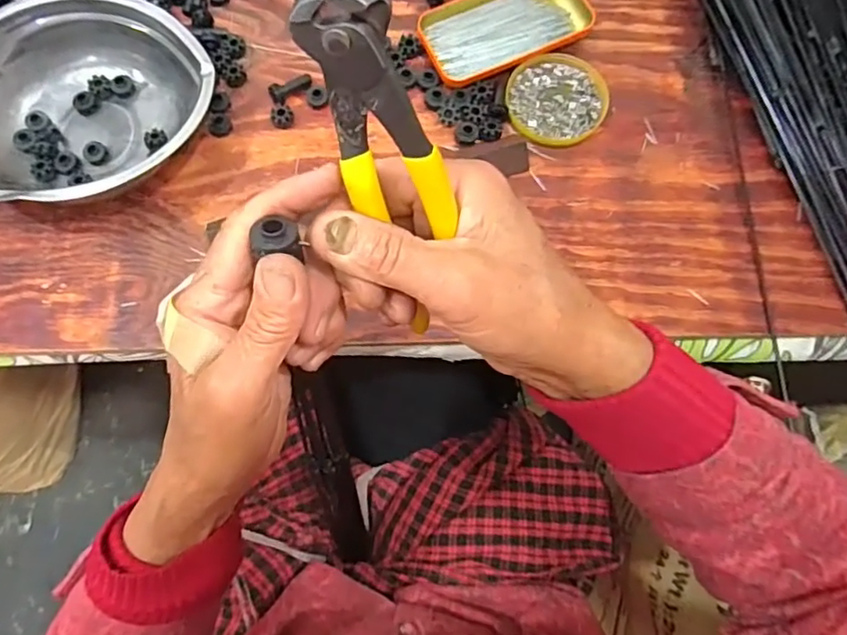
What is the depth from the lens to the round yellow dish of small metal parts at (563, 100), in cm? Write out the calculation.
Edges: (504, 100), (610, 100)
Physical size across the view ≈ 9.0 cm
Size in pixels = 610 - 504 = 106 px
Focal length ≈ 600 px
Distance = focal length · physical size / size in pixels = 600 · 9.0 / 106 = 50.9 cm
